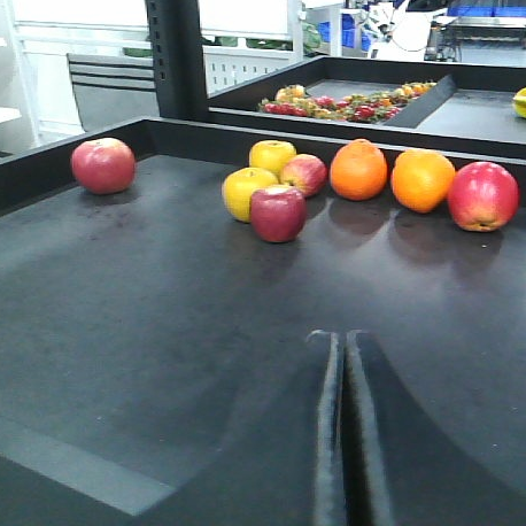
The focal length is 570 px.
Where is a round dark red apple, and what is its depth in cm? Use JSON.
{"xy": [278, 210], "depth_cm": 75.3}
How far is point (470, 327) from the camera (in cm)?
60.0
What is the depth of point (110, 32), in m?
2.17
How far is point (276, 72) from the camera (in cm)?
159.6
